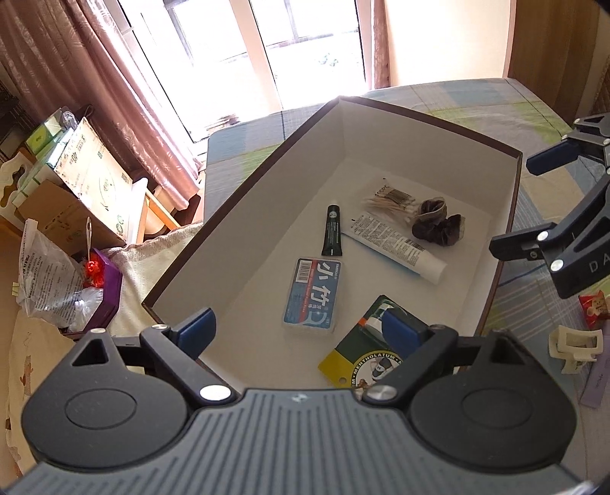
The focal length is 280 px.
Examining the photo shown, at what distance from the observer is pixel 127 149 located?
3.859ft

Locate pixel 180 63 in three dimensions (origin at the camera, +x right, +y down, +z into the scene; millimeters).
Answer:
(-714, -1086, 1355)

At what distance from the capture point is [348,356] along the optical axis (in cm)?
27.5

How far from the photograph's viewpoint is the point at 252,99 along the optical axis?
5.453ft

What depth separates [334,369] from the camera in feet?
0.88

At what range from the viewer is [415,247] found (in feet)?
0.99

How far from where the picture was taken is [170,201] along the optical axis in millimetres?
1435

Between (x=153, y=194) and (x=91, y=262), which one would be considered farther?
(x=153, y=194)

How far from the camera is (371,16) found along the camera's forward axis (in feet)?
3.34

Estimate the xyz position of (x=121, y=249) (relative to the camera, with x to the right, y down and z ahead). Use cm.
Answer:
(-60.5, 2.0, 82.9)

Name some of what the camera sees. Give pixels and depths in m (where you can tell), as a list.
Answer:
- blue floss case (313,297): 0.291 m
- purple box (102,289): 0.698 m
- green-yellow Mentholatum card (370,350): 0.276 m
- red packet (593,312)
- white tube (392,245): 0.317 m
- plastic bag (50,274)

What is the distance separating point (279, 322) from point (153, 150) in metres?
1.34

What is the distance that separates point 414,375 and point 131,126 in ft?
4.92

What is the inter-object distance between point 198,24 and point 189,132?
2.418ft

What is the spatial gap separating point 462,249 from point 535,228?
0.20 m

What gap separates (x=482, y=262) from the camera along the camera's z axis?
287mm

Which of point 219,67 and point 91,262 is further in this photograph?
point 219,67
